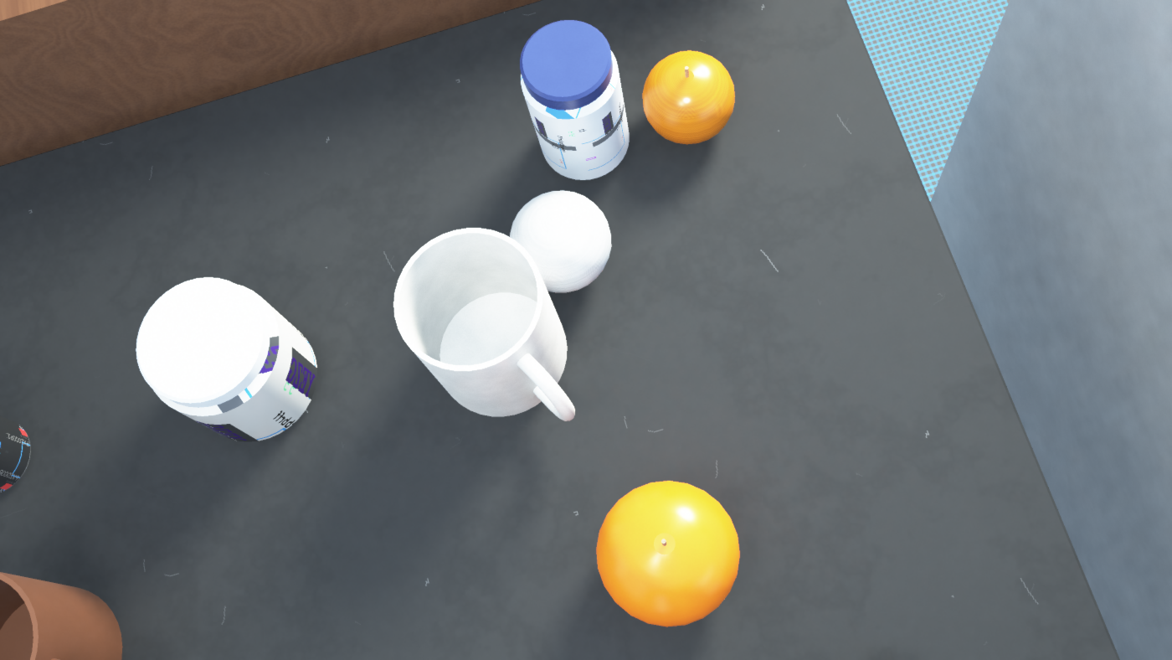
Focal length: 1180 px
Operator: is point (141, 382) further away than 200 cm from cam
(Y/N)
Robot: N
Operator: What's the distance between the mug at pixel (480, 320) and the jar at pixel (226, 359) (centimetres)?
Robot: 17.1
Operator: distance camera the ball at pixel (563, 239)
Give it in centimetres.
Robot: 73.7
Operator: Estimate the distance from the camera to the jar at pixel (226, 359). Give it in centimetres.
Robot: 70.2
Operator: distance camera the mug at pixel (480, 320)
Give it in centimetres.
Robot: 79.1
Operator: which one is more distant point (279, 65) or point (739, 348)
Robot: point (279, 65)
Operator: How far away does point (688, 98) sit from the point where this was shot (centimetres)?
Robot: 76.9
